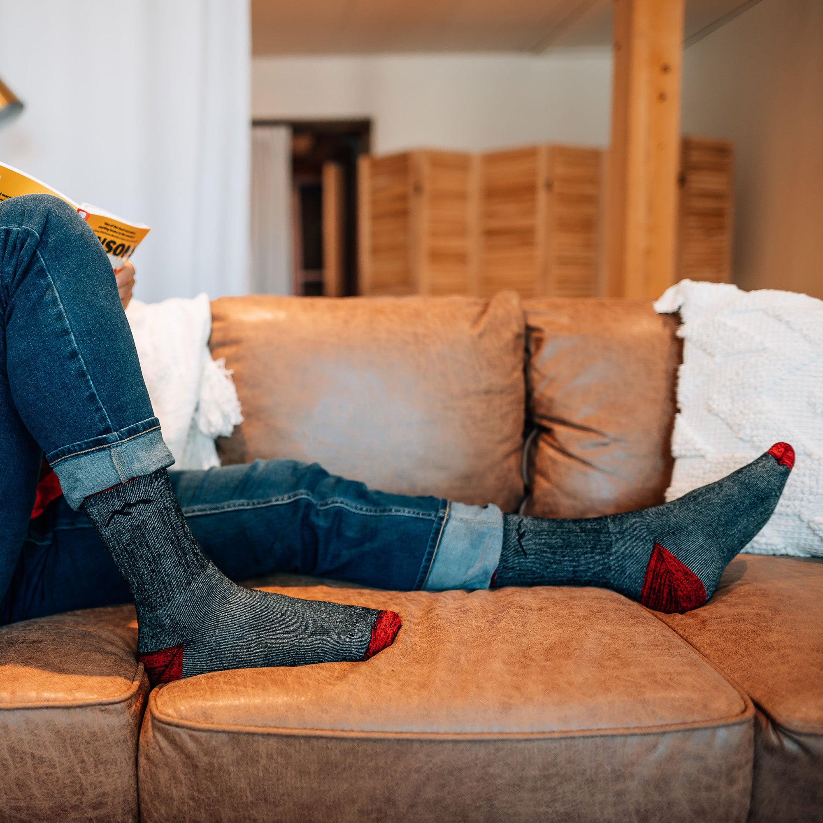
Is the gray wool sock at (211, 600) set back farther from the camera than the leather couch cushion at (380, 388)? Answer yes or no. no
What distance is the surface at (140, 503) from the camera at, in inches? about 39.6 in
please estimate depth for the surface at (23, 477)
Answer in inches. about 40.8 in
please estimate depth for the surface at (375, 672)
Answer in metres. about 1.011 m
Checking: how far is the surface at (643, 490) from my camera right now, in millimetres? about 1359 mm
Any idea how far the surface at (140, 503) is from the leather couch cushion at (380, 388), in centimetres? about 44.0 cm
